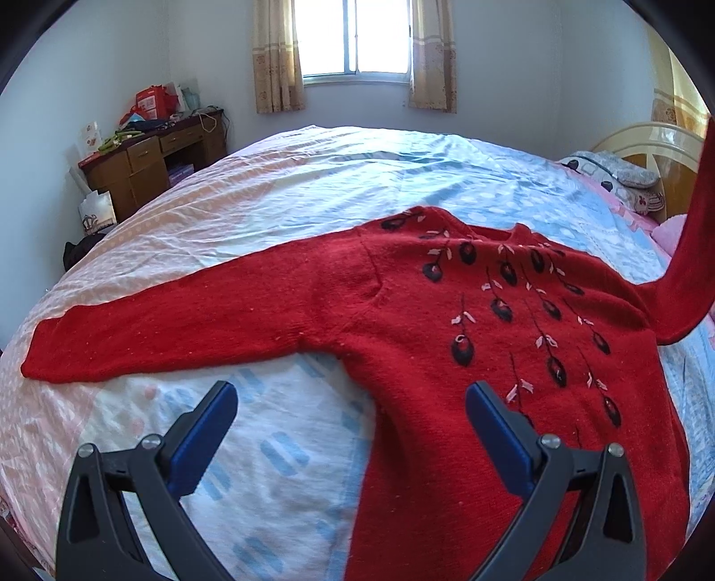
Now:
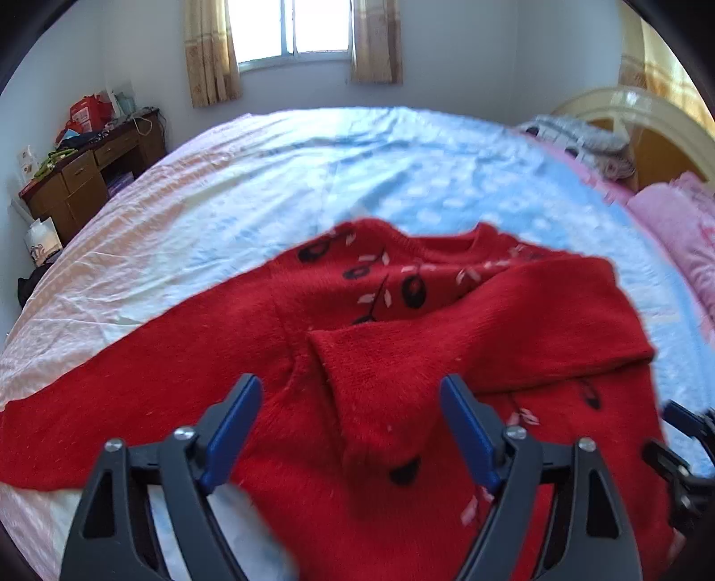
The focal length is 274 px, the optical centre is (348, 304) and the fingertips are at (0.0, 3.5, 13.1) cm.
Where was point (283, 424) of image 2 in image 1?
[375, 315]
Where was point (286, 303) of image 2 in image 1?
[374, 249]
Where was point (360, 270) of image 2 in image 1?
[428, 237]
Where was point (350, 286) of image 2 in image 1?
[423, 242]
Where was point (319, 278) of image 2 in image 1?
[399, 237]
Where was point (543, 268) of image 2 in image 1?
[564, 256]
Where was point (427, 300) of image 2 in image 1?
[477, 259]
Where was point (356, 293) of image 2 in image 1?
[427, 247]
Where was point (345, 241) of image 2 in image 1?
[417, 219]
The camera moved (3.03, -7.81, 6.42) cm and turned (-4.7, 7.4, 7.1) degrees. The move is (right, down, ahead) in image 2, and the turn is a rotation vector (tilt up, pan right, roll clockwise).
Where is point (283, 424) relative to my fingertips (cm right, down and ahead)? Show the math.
Match in image 1: (375, 315)
Lens distortion: too large to triangulate
Depth ~ 14.1 cm
Right of the camera ~ -3.6 cm
Down from the camera ~ 6.8 cm
From the fingertips = (right, down, depth) - fingertips = (-3.6, 6.8, 14.1) - (0.0, 3.5, 13.1) = (-3.6, 3.3, 1.0) cm
Between the fingers? no
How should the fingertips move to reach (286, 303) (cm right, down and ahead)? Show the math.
Match in image 1: (374, 249)
Lens distortion: small
Corrected for the turn = (374, 249) rotated by (4.7, -7.4, -7.1) degrees = (330, 225)
Parallax in y = 225 - 303 = -78 px
Pixels from centre = 225 - 304 = -79 px
Depth = (focal length * move down - pixels from centre * move ahead) / parallax = (274 * (-7.81) - (-79) * 6.42) / (-78) = (-2139.94 - (-507.18)) / (-78) = -1632.76 / (-78) = 20.9 cm
Right of the camera = (x - centre x) * depth / focal length = (286 - 348) * 20.9 / 274 = -4.7 cm
Down from the camera = (y - centre y) * depth / focal length = (303 - 304) * 20.9 / 274 = -0.1 cm
From the fingertips = (right, down, depth) - fingertips = (-4.7, -0.1, 20.9) - (0.0, 3.5, 13.1) = (-4.7, -3.6, 7.8) cm
Between the fingers? no
